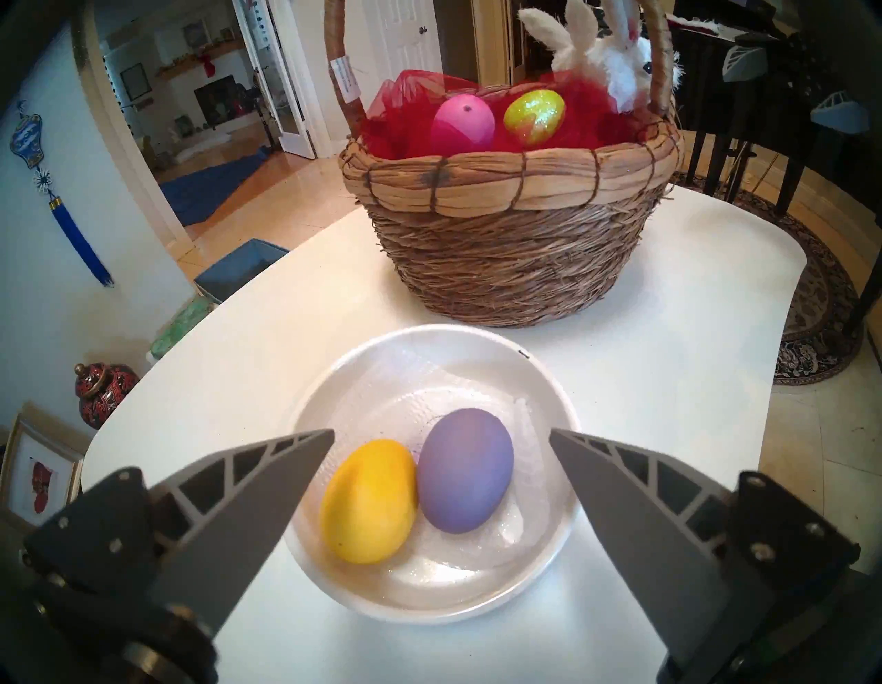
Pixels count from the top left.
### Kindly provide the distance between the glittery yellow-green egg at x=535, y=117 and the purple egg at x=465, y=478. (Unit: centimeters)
21.5 cm

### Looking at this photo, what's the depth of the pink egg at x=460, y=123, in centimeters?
18.9 cm

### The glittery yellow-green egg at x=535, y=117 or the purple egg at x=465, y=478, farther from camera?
the glittery yellow-green egg

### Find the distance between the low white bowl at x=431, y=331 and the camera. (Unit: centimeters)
18.7 cm

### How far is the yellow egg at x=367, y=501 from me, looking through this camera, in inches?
5.2 in

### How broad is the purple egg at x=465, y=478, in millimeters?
39 mm

